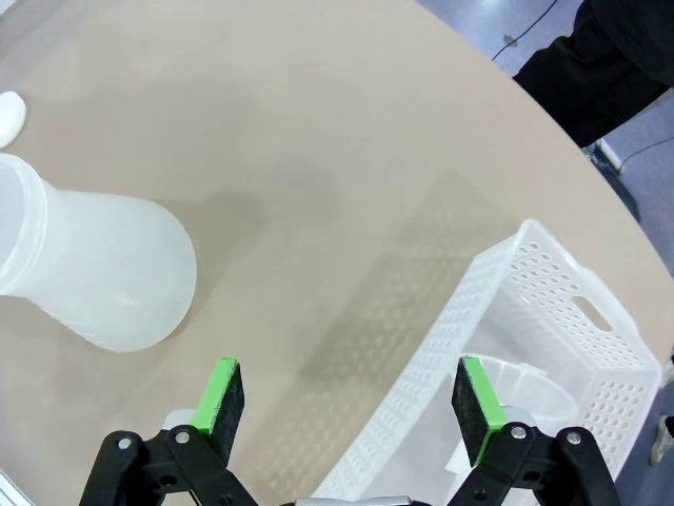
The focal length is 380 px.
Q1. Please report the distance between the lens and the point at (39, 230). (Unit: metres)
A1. About 0.093 m.

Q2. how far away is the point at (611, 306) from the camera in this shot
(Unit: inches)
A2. About 9.1 in from the camera.

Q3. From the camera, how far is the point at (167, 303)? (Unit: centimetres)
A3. The point at (167, 303) sits about 22.0 cm away.

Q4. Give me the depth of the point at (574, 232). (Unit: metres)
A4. Estimated at 0.326 m.

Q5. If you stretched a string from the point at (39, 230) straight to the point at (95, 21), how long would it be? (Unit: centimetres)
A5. Straight line: 30.7 cm.

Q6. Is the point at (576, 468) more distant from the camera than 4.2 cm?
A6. Yep.

